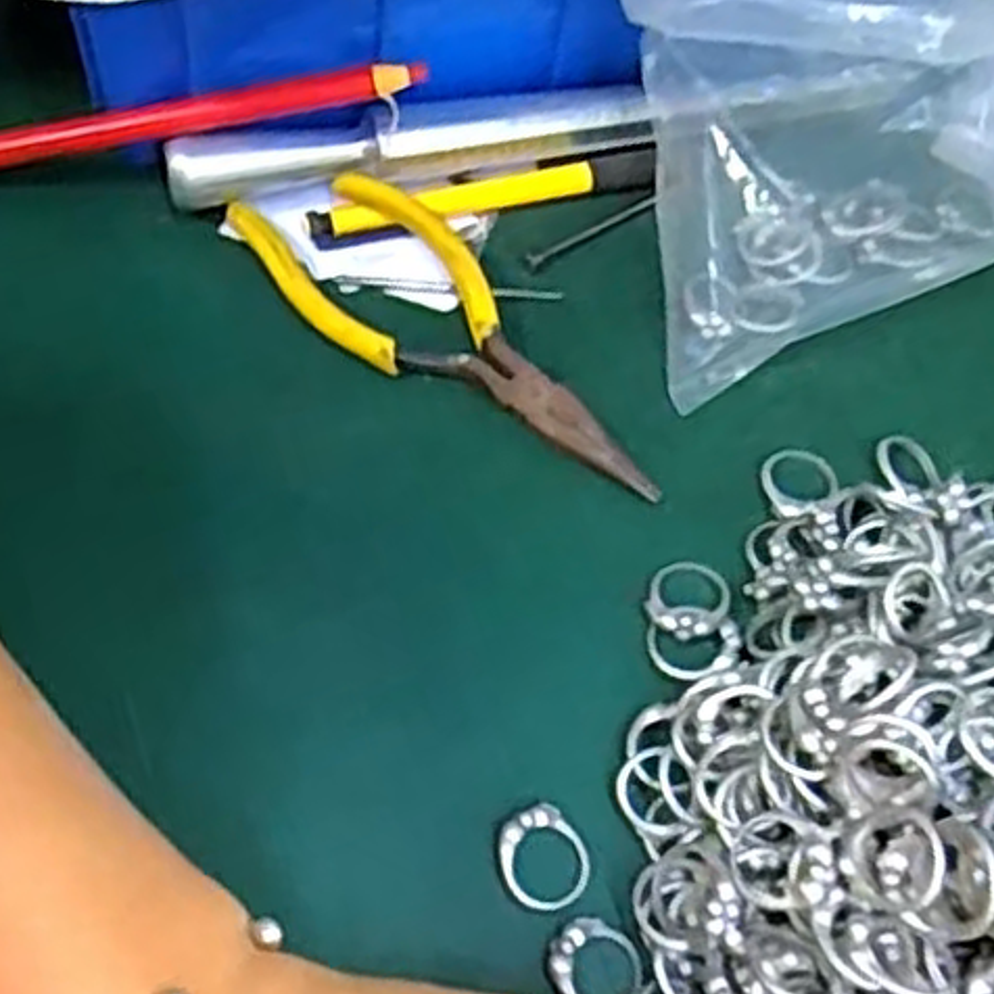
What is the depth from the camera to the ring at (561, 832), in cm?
30.6
